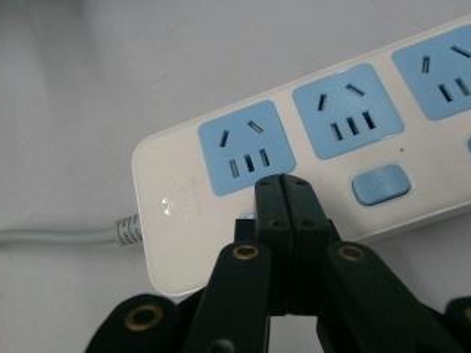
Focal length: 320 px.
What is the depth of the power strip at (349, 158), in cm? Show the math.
Real size: about 7.1 cm
Endpoints: (320, 72), (377, 239)
Size in the image = sqrt((377 - 320)^2 + (239 - 72)^2) = 176 px
Depth = focal length * real size / size in the image = 320 * 7.1 / 176 = 12.9 cm
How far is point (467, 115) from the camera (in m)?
0.11
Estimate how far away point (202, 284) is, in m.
0.12
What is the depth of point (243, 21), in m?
0.19
